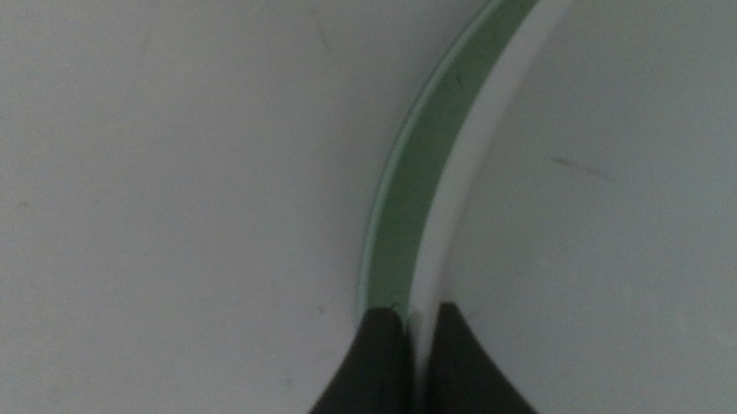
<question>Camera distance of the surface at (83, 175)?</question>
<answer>14.8 cm</answer>
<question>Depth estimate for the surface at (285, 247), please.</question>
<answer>16.4 cm</answer>
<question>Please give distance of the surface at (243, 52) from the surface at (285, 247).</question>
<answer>4.5 cm</answer>
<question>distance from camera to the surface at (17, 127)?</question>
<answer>14.2 cm</answer>
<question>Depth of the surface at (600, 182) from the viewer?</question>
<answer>13.2 cm</answer>
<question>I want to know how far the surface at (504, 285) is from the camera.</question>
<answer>13.5 cm</answer>
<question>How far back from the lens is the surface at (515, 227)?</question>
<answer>13.1 cm</answer>
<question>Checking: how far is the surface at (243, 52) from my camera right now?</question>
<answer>14.9 cm</answer>
